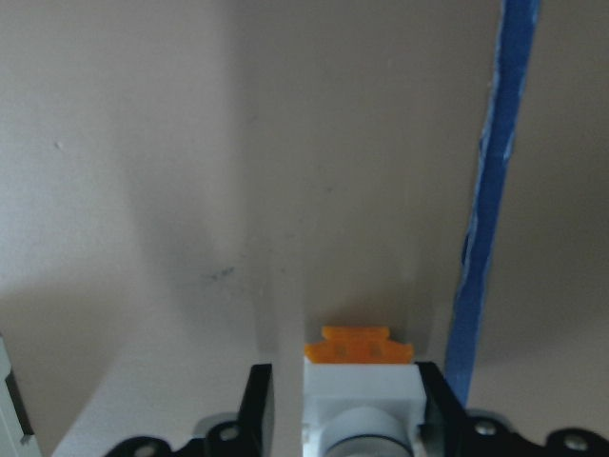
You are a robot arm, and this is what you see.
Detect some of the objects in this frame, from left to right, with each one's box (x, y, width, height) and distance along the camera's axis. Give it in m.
white plastic part: [303, 359, 123, 98]; 0.129 m
white orange plastic object: [304, 327, 110, 37]; 0.153 m
blue tape strip: [445, 0, 94, 405]; 0.118 m

